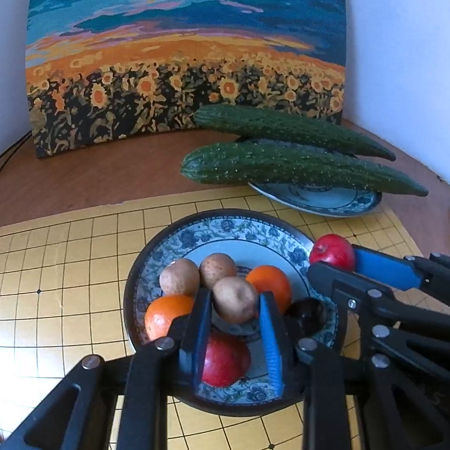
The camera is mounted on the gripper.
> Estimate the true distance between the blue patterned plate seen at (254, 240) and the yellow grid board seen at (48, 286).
I'd say 17.1cm.
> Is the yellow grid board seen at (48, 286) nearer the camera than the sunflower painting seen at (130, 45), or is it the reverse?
That would be the yellow grid board.
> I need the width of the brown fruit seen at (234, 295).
Just about 2.1cm.
